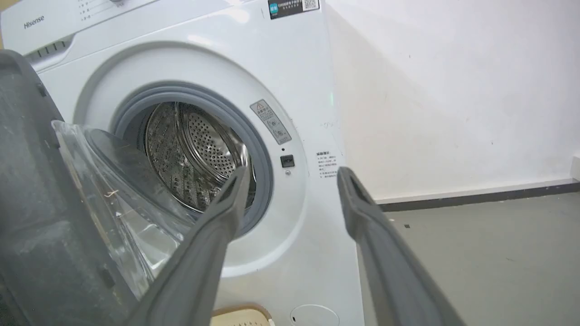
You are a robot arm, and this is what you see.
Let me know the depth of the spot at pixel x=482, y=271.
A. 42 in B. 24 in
B.
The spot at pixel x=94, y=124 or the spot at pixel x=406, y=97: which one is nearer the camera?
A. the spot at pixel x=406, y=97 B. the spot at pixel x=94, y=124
B.
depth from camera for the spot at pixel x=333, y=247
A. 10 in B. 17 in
B.
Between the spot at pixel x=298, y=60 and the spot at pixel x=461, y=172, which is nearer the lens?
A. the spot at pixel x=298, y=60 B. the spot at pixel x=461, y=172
A.
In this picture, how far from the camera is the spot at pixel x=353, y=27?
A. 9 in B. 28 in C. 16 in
B.
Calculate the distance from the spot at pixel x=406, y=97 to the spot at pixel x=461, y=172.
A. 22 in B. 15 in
B.
